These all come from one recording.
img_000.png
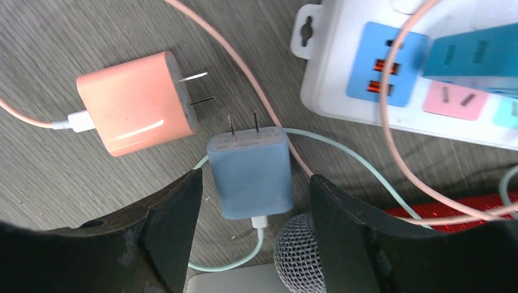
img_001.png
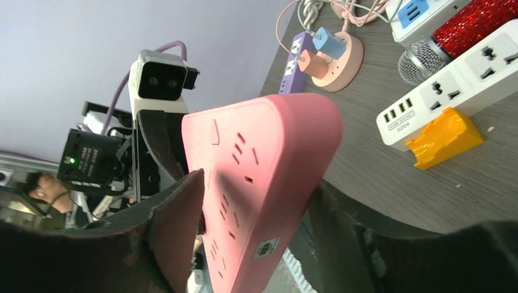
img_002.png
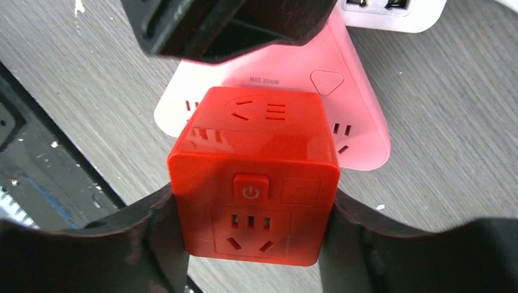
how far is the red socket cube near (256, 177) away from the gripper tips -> 6.1 cm.
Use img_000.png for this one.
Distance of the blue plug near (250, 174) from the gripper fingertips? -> 1.6 cm.
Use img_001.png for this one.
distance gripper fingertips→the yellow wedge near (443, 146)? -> 22.0 cm.
